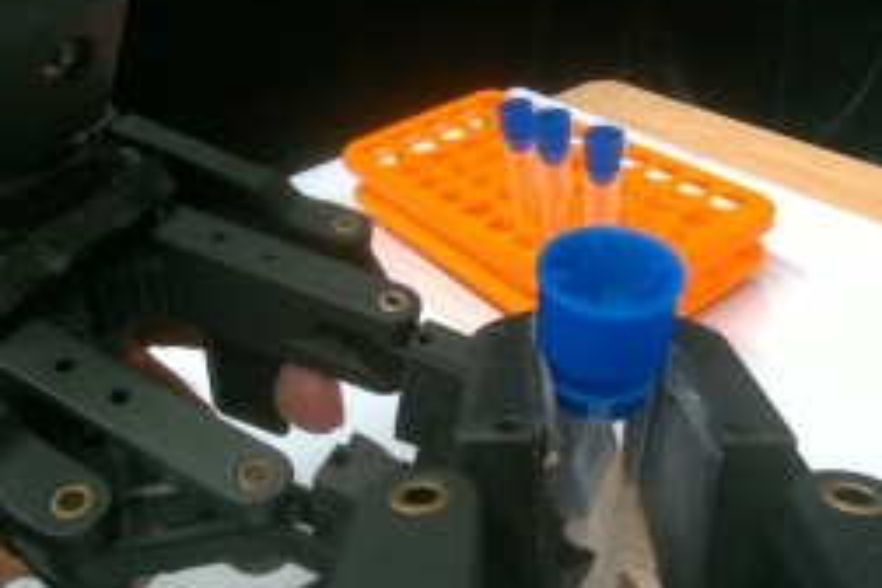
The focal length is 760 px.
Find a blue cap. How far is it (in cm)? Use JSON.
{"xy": [607, 267], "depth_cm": 7.4}
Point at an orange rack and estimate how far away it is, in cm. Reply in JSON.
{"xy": [428, 166], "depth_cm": 44.9}
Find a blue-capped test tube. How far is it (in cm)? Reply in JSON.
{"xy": [551, 120], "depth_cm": 31.2}
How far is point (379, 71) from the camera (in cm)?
121.9
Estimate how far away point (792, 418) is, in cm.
32.5
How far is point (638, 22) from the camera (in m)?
1.545
